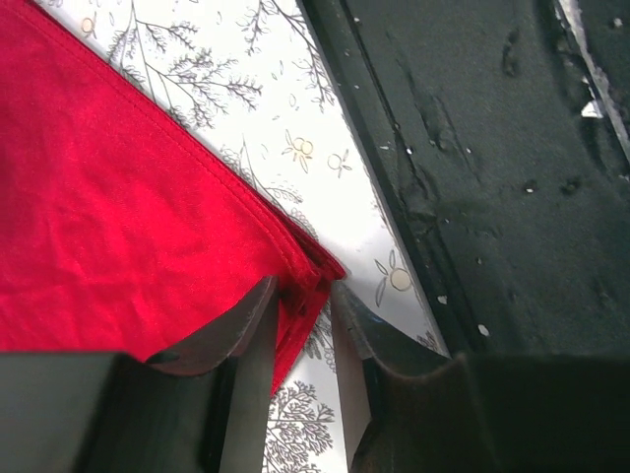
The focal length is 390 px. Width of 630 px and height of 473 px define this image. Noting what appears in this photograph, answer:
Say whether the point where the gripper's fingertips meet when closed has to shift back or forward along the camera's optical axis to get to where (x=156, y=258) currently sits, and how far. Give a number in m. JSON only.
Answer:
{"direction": "forward", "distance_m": 0.033}

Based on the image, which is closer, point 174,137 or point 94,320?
point 174,137

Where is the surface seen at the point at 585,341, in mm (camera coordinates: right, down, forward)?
(93, 34, 127)

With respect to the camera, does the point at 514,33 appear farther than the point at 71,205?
No

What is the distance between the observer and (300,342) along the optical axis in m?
0.159

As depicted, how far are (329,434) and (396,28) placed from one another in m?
0.162

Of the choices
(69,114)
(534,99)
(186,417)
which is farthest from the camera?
(69,114)

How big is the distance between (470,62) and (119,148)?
6.19 inches

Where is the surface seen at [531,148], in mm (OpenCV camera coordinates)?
(75, -31, 128)

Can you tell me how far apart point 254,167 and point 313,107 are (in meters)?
0.034

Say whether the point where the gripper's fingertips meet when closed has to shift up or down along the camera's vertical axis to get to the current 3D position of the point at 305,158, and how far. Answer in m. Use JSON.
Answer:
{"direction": "up", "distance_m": 0.051}

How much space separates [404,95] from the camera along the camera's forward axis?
14.1cm

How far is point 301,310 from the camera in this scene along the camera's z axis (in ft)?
0.512

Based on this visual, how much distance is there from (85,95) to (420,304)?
0.611 ft

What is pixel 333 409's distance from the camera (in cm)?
16.0

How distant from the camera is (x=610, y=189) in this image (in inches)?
4.78

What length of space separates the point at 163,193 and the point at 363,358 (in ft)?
0.452

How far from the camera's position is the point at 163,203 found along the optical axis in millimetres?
179

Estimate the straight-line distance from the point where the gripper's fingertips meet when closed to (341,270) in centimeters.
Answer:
1.6

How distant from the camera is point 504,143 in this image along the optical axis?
13.1 centimetres

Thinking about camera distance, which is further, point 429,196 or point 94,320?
point 94,320

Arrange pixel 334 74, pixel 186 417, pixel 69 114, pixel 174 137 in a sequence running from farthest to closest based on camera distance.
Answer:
pixel 69 114 → pixel 174 137 → pixel 334 74 → pixel 186 417

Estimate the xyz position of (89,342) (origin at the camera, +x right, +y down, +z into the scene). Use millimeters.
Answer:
(-115, 54, 202)

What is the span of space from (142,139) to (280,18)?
0.273ft

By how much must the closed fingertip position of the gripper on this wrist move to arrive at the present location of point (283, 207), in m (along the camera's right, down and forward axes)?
(-0.008, -0.031, 0.011)

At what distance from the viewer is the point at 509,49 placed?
0.128 metres

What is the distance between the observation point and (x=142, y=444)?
36 millimetres
